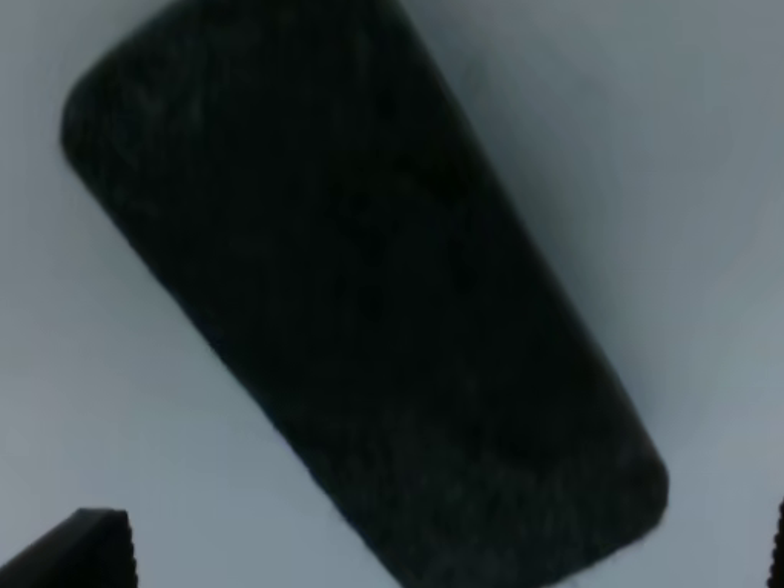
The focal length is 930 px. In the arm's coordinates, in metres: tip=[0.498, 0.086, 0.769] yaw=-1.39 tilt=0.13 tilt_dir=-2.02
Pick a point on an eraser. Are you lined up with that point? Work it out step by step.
Eraser: pixel (364, 269)
Where the gripper would land: (434, 414)
Gap right in the image ≈ -0.011 m
Gap up in the image ≈ 0.025 m
Image right, in the arm's axes = (cos(yaw), sin(yaw)) = (cos(-1.39), sin(-1.39)) = (0.180, -0.984)
Image up, in the arm's axes = (-sin(yaw), cos(yaw)) = (0.984, 0.180)
Move = gap right × image right + gap up × image up = -0.011 × (0.180, -0.984) + 0.025 × (0.984, 0.180) = (0.023, 0.015) m
Goal = tip + move = (0.498, 0.086) + (0.023, 0.015) = (0.521, 0.101) m
Length of the move = √(0.023² + 0.015²) = 0.027 m
Lined up (within 0.02 m)? 0.027 ≥ 0.02, so no
